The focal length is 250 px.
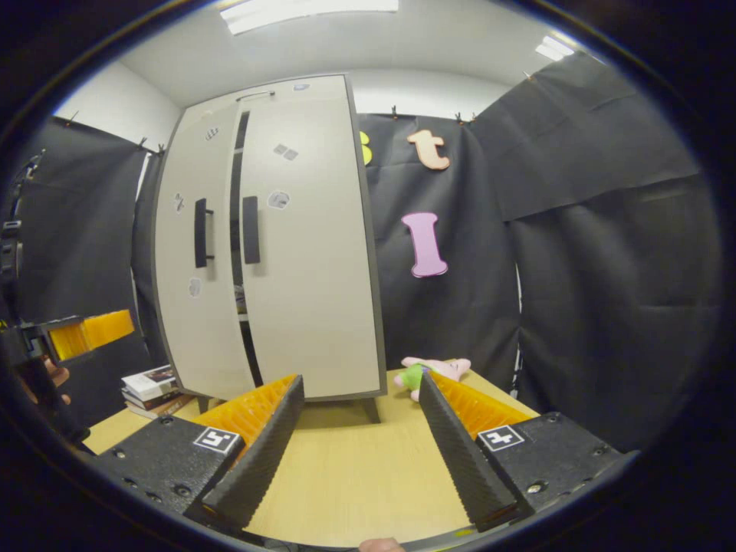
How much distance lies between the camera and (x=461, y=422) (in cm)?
8.5

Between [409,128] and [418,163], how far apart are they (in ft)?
0.904

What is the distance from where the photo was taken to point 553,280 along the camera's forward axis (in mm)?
805

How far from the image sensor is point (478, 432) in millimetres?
76

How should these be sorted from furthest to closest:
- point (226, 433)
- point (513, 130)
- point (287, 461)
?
1. point (513, 130)
2. point (287, 461)
3. point (226, 433)

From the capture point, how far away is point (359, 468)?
329 millimetres

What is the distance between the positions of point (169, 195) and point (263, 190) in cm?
22.2

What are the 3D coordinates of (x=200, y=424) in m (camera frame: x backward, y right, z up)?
(-0.068, -0.072, -0.073)

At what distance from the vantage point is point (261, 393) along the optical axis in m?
0.111

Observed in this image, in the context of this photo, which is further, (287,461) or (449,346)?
(449,346)

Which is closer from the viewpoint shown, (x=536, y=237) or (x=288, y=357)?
(x=288, y=357)

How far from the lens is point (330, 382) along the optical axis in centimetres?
46.4

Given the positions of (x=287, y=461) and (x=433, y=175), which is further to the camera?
(x=433, y=175)

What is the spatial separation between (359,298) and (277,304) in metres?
0.161

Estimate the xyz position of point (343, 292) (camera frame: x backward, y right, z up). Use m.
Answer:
(-0.469, -0.048, -0.036)

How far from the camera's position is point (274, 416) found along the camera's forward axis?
0.091 metres

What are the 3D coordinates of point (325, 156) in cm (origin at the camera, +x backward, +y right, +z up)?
(-45.8, -8.6, 28.9)

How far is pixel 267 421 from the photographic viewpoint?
86 mm

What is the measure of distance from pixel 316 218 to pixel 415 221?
651mm

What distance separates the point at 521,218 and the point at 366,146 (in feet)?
2.670

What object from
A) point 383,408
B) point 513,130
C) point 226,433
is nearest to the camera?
point 226,433

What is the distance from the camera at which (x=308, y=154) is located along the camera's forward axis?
451 millimetres

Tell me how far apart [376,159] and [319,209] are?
0.765 meters
